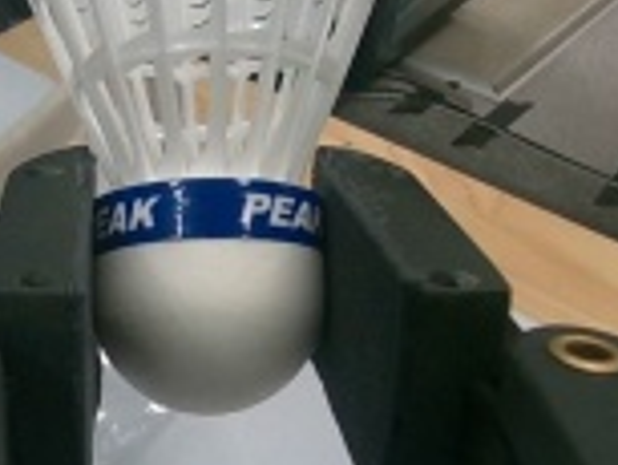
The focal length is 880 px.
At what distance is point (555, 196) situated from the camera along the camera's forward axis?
163.1cm

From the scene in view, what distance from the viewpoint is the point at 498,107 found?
1.825 metres

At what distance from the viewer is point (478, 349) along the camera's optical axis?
0.083m

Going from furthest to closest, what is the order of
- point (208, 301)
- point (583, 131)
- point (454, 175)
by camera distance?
point (583, 131)
point (454, 175)
point (208, 301)

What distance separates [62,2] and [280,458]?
0.253m

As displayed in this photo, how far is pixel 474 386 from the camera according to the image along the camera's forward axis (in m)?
0.083

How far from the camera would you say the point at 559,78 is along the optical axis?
1931 millimetres

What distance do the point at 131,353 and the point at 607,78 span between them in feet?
6.490

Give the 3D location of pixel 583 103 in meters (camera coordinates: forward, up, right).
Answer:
(1.869, 0.255, 0.527)

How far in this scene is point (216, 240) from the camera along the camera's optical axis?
9.5 centimetres

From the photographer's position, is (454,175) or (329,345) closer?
(329,345)

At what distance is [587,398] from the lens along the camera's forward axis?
0.241 feet

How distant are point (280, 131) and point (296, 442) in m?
0.246

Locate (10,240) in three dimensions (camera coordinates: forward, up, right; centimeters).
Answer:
(8.2, -0.1, -2.9)

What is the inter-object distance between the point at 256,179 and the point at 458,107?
1.754 meters

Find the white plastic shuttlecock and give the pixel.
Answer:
[203, 103]

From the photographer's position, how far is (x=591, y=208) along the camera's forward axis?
5.302 feet

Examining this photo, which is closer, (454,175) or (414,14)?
(454,175)
